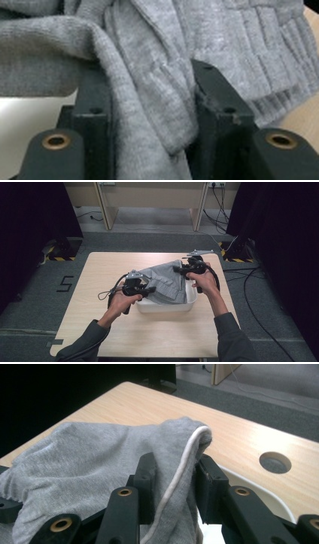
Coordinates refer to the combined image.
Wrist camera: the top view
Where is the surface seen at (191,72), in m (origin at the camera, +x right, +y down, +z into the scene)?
(0.009, -0.005, 0.101)

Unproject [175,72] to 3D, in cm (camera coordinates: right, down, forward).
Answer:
(0.4, -0.5, 9.7)

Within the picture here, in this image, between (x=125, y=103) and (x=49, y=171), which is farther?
(x=125, y=103)

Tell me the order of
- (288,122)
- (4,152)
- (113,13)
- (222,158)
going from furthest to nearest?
(288,122)
(4,152)
(113,13)
(222,158)

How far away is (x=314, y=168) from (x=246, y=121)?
1.7 cm

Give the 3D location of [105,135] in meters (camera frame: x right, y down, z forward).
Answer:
(-0.013, 0.010, 0.078)

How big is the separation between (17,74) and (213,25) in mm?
75

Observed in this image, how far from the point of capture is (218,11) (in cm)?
13.9

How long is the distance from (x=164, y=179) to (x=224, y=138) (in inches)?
0.71

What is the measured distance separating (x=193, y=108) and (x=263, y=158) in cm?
2.9

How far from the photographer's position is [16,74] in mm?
111

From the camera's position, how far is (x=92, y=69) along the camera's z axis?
105mm

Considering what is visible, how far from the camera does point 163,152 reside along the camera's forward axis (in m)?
0.088

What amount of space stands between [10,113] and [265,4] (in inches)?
7.65

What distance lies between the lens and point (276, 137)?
76 millimetres

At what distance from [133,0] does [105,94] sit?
3.3 cm

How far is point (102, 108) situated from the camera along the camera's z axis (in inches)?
3.14

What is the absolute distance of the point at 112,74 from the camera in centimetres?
9.4

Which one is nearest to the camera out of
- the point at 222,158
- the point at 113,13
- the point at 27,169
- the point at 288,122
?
the point at 27,169

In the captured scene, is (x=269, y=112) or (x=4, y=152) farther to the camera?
(x=4, y=152)

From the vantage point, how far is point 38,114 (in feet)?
0.850

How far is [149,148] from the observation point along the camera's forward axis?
0.286 ft

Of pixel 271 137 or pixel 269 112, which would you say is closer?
pixel 271 137
